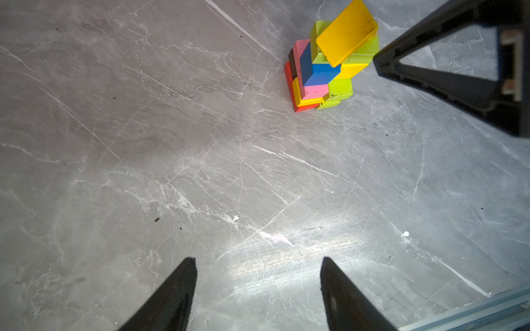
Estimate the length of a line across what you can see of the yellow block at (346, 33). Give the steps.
Physical size ~ 2.9 cm
Edges: (334, 20), (359, 47)
Apparent size = sqrt((359 - 334)**2 + (47 - 20)**2) = 37 px
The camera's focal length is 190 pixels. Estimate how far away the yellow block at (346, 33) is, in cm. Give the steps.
Depth = focal length * physical size / apparent size = 190 * 2.9 / 37 = 14.9 cm
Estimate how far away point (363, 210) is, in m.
0.264
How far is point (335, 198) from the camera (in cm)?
26.0
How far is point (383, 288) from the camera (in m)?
0.266
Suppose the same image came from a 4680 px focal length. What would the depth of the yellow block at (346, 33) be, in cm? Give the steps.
Depth = focal length * physical size / apparent size = 4680 * 2.9 / 37 = 366.8 cm
